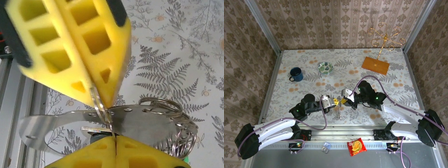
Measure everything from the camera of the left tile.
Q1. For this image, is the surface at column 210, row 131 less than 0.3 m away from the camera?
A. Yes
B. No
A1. A.

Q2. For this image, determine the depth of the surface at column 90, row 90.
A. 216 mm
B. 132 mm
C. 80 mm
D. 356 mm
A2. C.

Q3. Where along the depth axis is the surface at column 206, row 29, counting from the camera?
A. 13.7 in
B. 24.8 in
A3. A.

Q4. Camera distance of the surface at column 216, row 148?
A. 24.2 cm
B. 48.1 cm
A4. A.

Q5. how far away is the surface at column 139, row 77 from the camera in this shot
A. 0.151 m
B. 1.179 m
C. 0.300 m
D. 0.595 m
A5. C.

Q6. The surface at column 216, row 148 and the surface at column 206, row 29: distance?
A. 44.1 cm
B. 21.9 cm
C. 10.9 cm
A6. B.

